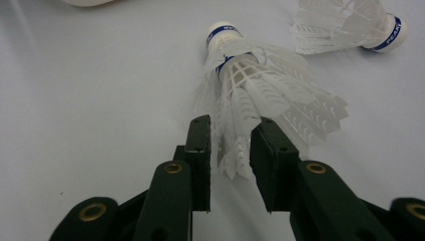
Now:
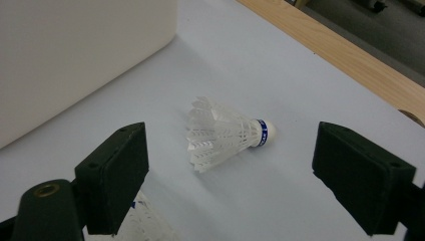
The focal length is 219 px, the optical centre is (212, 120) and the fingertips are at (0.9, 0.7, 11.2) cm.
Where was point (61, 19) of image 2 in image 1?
out of view
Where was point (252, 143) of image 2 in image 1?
[373, 40]
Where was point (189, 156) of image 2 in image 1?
[291, 37]
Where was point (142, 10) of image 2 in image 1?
out of view
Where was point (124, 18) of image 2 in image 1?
out of view
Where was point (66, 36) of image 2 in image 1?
out of view
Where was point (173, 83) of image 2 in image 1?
out of view
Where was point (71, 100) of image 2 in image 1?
out of view
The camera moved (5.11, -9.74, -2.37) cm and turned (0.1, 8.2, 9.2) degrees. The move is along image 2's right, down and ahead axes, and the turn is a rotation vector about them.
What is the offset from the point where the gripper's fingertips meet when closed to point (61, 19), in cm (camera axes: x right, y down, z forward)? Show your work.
Same point in image 1: out of view, so can't triangulate
Depth ≈ 14.3 cm
Right of the camera ≈ -10.0 cm
Down from the camera ≈ -6.7 cm
Offset = (right, down, depth) − fingertips = (-10.0, -6.7, 14.3) − (0.9, 0.7, 11.2) = (-10.9, -7.4, 3.1) cm
Between the fingers? no
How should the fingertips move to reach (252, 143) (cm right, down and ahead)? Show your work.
Same point in image 1: (373, 40)
Lens distortion: small
With the camera's turn undone = (373, 40) rotated by (-0.1, -8.2, -9.2) degrees = (316, 27)
Parallax in y = 27 − 143 = -116 px
Pixels from centre = 27 − 120 = -93 px
Depth = (focal length × move down − pixels from centre × move ahead) / parallax = (219 × (-9.74) − (-93) × (-2.37)) / (-116) = (-2133.06 − 220.41) / (-116) = -2353.47 / (-116) = 20.3 cm
Right of the camera = (x − centre x) × depth / focal length = (252 − 212) × 20.3 / 219 = 3.7 cm
Down from the camera = (y − centre y) × depth / focal length = (143 − 120) × 20.3 / 219 = 2.1 cm
Offset = (right, down, depth) − fingertips = (3.7, 2.1, 20.3) − (0.9, 0.7, 11.2) = (2.8, 1.4, 9.1) cm
Between the fingers? no
